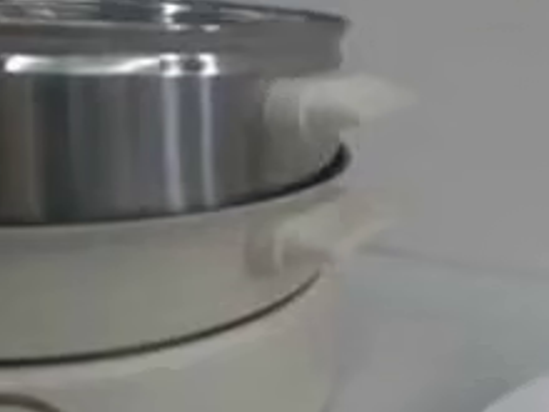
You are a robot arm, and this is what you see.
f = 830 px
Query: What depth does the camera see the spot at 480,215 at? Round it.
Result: The camera sees the spot at 480,215 at a depth of 28 inches.
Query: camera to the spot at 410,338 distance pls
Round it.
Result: Relative to the camera, the spot at 410,338 sits at a depth of 23 inches.
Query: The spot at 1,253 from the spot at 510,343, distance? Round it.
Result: The spot at 1,253 and the spot at 510,343 sit about 14 inches from each other.
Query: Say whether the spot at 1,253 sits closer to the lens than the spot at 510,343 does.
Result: Yes.
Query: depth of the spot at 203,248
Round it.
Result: The spot at 203,248 has a depth from the camera of 14 inches.
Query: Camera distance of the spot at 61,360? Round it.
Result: The depth of the spot at 61,360 is 14 inches.
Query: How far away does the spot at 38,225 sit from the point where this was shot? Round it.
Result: Looking through the camera, the spot at 38,225 is about 13 inches away.
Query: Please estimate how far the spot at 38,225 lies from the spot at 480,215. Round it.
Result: From the spot at 38,225 to the spot at 480,215 it is 18 inches.
